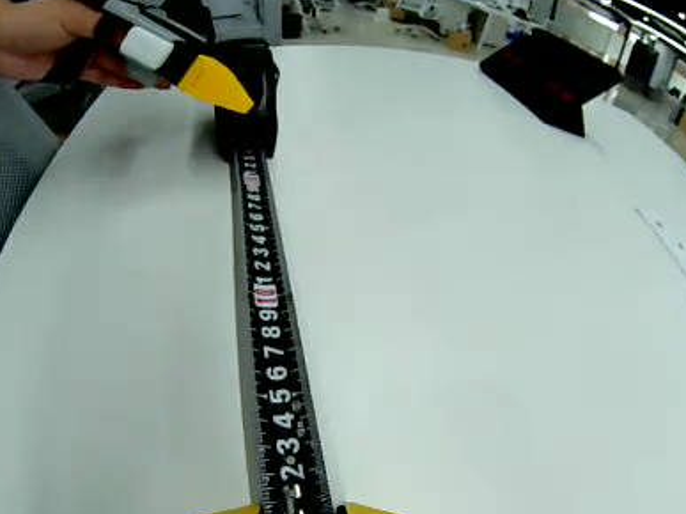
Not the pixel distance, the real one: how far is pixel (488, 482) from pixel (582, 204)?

~10.6 inches.

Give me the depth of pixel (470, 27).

~143.2 inches.

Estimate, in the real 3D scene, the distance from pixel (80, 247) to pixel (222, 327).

~4.8 inches.

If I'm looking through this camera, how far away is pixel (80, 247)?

~7.8 inches.

